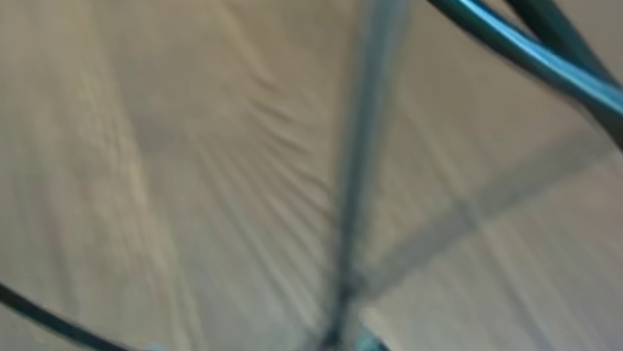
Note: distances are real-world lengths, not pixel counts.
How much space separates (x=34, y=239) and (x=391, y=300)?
248mm

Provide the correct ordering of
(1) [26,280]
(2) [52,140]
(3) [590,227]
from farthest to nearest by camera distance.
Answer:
1. (3) [590,227]
2. (2) [52,140]
3. (1) [26,280]

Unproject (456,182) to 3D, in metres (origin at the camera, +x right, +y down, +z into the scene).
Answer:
(0.103, 0.004, 0.498)

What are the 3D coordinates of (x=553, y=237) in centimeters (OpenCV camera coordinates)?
(16.6, 4.3, 48.8)

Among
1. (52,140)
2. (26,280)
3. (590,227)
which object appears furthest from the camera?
(590,227)

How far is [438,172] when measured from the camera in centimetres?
50.0

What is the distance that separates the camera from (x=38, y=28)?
508mm

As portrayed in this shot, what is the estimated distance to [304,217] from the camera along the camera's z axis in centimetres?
46.5

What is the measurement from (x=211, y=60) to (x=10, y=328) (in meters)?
0.26

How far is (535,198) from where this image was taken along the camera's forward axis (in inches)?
19.73

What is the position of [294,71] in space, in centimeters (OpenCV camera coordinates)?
(-1.5, -8.4, 52.4)

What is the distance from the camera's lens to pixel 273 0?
21.95 inches

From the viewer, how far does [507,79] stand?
551mm

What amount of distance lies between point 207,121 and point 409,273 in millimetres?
184

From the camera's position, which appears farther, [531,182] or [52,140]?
[531,182]

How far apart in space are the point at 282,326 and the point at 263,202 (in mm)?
90

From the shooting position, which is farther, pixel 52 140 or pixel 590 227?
pixel 590 227

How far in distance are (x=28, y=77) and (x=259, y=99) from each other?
0.615ft

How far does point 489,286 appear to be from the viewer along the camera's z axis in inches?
18.19

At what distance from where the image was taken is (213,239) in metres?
0.45

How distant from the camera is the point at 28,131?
1.518 ft

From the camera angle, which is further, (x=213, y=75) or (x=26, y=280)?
(x=213, y=75)

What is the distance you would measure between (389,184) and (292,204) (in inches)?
2.90
